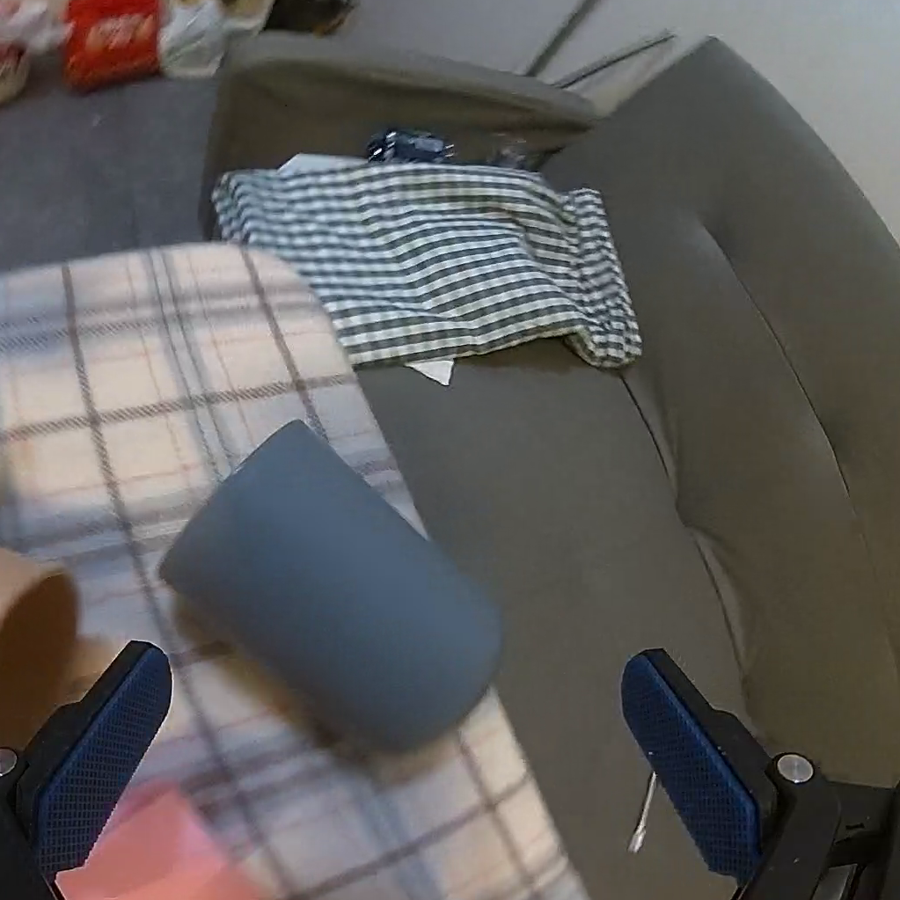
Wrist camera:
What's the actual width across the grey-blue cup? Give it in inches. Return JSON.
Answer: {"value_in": 2.4}
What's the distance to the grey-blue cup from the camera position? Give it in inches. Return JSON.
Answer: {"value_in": 5.7}
